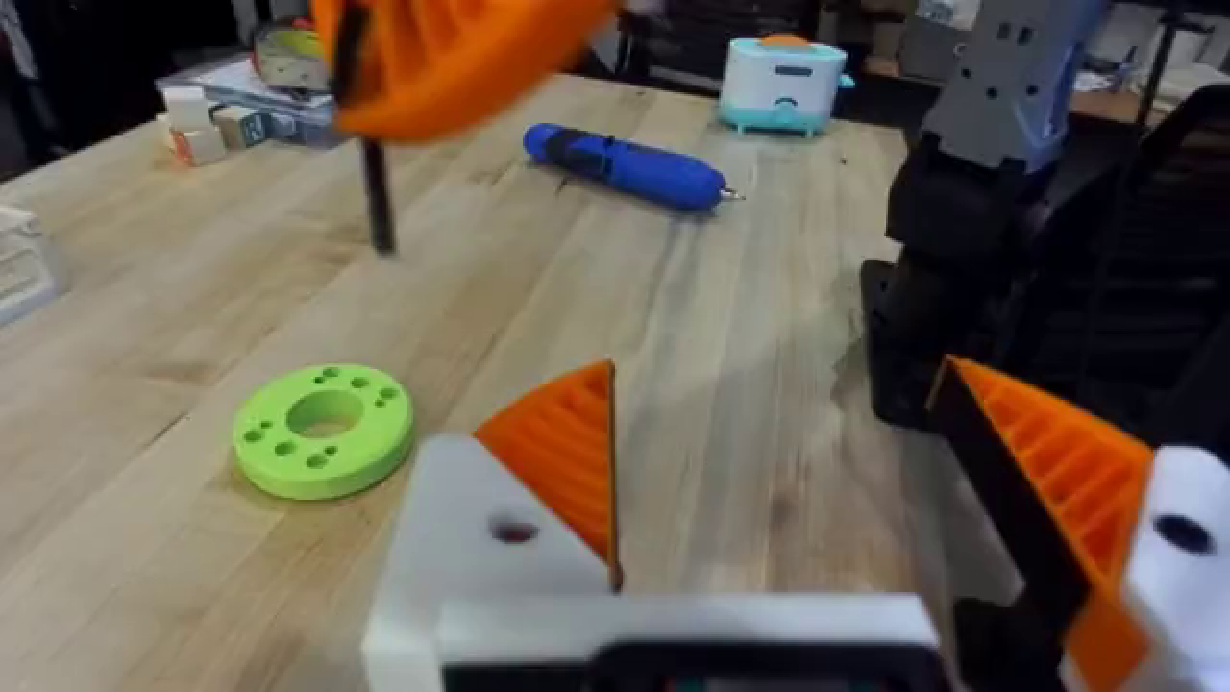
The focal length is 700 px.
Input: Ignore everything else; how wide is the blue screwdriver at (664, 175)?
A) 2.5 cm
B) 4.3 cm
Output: B
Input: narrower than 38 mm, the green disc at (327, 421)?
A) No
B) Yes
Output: A
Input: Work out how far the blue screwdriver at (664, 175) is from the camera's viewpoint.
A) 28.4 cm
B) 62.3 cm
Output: B
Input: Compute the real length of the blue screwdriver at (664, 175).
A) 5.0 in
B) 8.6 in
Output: B
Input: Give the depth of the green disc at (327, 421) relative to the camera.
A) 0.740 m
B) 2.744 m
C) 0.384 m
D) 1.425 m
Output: C
